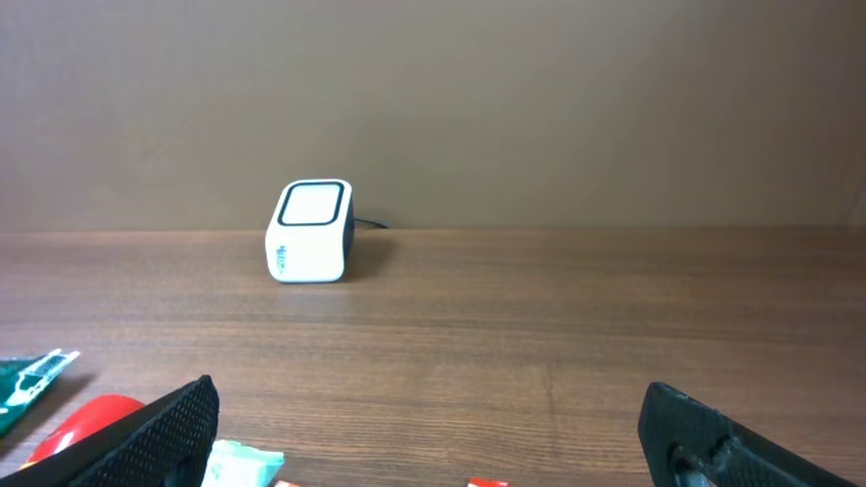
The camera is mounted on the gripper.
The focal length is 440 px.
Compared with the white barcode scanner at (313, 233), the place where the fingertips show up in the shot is lower.
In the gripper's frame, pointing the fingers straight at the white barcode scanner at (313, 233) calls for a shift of 13.2cm to the left and 12.4cm down.
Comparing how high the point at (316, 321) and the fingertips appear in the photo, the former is higher.
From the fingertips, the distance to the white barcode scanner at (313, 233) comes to 41.9cm.
